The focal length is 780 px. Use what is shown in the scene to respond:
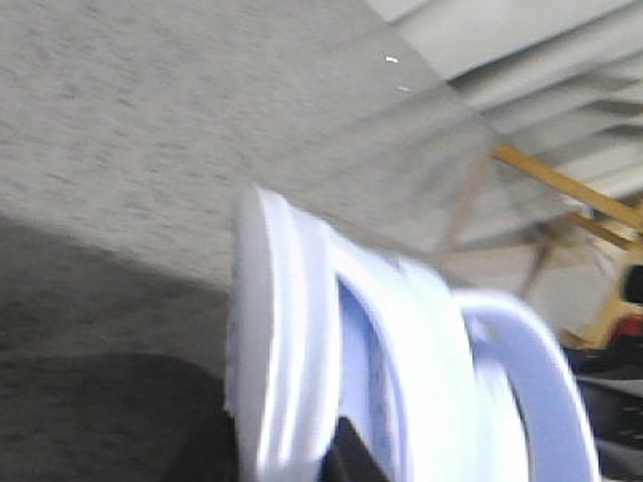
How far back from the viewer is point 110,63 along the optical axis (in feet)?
1.028

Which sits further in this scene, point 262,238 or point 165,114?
point 165,114

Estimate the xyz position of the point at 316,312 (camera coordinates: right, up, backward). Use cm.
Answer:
(-0.1, -1.2, -12.9)

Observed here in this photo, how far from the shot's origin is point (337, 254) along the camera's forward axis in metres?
0.156

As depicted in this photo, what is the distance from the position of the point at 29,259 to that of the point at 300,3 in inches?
13.93

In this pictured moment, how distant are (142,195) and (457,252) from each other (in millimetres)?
440

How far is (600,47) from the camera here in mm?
855

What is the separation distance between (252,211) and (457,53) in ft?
2.309

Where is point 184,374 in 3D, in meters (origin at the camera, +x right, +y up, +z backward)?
(-0.051, -0.050, -0.291)

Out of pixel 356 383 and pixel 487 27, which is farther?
pixel 487 27

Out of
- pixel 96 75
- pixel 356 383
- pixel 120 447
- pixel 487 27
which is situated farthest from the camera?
pixel 487 27

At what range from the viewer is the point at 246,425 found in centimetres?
11.5

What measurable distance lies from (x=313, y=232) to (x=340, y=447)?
2.10 inches

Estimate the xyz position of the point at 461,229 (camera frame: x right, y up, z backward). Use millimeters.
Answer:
(130, 11, -743)

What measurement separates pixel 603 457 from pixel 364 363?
0.266m

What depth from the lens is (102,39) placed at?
1.027 feet

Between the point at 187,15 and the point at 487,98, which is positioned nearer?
the point at 187,15

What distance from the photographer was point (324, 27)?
1.872ft

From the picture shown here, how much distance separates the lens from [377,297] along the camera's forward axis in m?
0.168

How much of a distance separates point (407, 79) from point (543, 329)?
51.7 centimetres

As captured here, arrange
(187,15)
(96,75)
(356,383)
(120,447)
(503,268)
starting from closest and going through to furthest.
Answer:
(356,383) → (120,447) → (96,75) → (187,15) → (503,268)

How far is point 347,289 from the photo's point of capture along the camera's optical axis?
16.6cm

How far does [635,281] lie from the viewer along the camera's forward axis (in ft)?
1.522
